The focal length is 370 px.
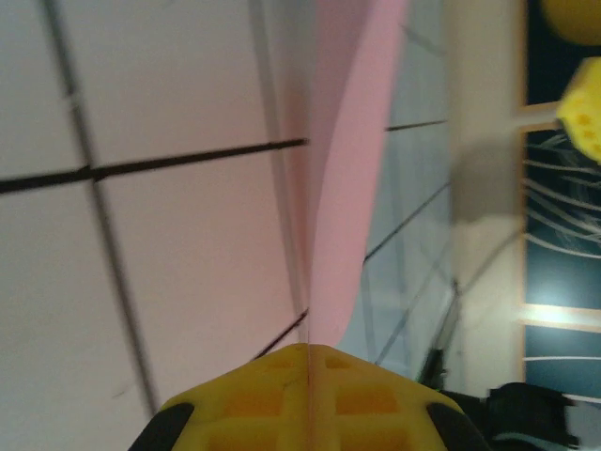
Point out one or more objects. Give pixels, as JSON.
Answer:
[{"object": "sheet", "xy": [350, 189]}]

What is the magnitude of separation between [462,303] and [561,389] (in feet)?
0.747

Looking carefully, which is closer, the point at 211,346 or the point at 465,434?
the point at 465,434

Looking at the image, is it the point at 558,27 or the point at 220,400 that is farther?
the point at 558,27

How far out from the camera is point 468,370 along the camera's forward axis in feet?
2.523

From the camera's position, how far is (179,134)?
142 millimetres

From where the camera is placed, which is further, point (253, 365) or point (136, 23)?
point (136, 23)

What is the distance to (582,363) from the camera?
2.148 feet

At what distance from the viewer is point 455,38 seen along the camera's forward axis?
618mm

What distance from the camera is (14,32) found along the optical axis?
0.096m

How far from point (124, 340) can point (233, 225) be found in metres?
0.066

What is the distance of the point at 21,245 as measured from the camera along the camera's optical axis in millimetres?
97

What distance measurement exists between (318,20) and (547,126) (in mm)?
527

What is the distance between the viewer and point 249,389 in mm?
71

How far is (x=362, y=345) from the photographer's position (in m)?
0.300

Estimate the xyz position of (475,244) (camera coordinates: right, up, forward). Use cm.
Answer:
(33.1, -3.2, 69.3)

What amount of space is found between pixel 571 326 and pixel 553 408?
0.329 m

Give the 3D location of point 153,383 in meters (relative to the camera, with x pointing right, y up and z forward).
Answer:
(-0.052, -0.056, 0.132)
